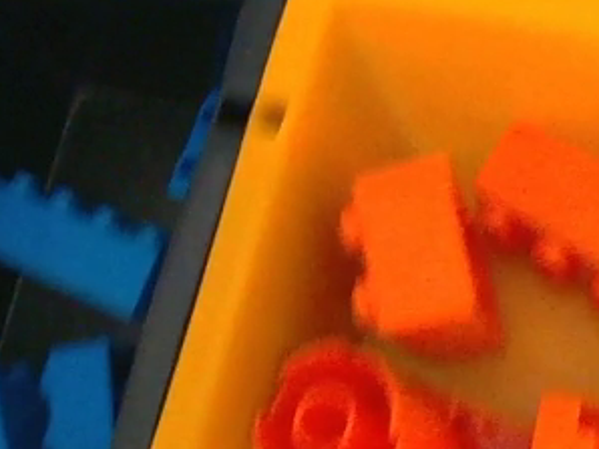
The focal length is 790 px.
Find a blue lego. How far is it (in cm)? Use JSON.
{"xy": [77, 252], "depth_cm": 21.7}
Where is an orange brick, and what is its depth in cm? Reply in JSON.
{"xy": [425, 294], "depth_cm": 15.1}
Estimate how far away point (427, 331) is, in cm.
15.5
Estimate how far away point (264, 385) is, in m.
0.162
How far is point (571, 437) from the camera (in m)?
0.150
